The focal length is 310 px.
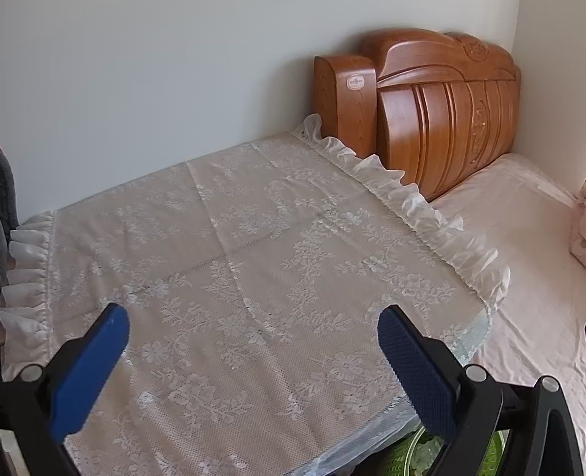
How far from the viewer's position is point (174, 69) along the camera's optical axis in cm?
49.5

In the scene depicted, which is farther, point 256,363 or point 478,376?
point 256,363

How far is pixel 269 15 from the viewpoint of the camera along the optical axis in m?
0.52

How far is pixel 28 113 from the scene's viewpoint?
0.37 metres

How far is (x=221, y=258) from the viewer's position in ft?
1.43

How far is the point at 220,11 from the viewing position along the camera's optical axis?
47.0cm

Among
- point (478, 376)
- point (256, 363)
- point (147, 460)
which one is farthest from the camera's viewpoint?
point (256, 363)

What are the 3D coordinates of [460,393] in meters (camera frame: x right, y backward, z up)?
(0.048, -0.068, -0.043)

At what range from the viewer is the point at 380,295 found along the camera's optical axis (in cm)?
40.4

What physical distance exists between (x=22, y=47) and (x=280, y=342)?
629mm

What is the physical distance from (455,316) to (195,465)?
369 millimetres

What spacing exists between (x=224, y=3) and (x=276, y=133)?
33.3 centimetres

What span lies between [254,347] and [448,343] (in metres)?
0.25

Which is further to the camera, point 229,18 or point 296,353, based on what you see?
point 229,18

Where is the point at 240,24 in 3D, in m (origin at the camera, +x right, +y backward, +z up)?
(-0.093, -0.506, 0.428)

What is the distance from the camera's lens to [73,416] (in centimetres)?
5.9

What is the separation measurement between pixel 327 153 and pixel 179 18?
0.41 meters

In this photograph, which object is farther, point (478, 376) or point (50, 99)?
point (50, 99)

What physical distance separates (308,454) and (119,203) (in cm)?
51.8

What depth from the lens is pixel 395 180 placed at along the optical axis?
572 mm

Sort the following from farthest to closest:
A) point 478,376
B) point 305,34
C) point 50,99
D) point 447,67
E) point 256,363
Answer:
point 447,67 > point 305,34 > point 50,99 > point 256,363 > point 478,376

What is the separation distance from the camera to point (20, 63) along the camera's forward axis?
307 mm

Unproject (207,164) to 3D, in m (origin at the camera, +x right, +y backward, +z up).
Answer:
(-0.177, -0.611, 0.152)
